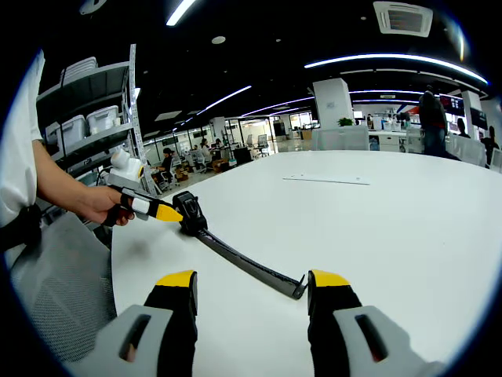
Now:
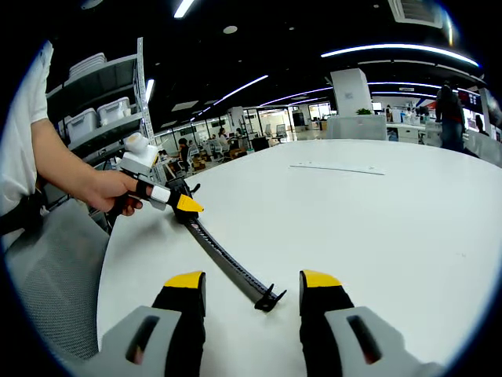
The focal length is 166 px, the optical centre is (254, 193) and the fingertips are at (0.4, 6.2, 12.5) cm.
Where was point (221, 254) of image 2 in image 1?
[242, 258]
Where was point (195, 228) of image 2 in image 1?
[205, 236]
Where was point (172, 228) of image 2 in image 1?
[180, 238]
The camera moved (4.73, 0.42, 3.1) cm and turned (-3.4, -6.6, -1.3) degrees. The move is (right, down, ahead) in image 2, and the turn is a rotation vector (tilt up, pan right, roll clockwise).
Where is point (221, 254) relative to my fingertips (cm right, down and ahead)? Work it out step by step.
Same point in image 1: (242, 258)
Lens distortion: small
Without the rotation = (242, 258) rotated by (3.4, 6.6, 1.3) degrees = (260, 247)
Disparity in x = 260 - 221 = 39 px
Pixels from centre = 260 - 254 = 6 px
Depth = (focal length * move right - pixels from centre * move ahead) / disparity = (166 * 4.73 - 6 * 3.1) / 39 = (785.18 - 18.6) / 39 = 766.58 / 39 = 19.7 cm
Right of the camera: about -4.1 cm
Down from the camera: about 7.6 cm
From the fingertips = (right, down, depth) - fingertips = (-4.1, 7.6, 19.7) - (0.4, 6.2, 12.5) = (-4.5, 1.4, 7.2) cm
Would the fingertips close on that exact spot? no
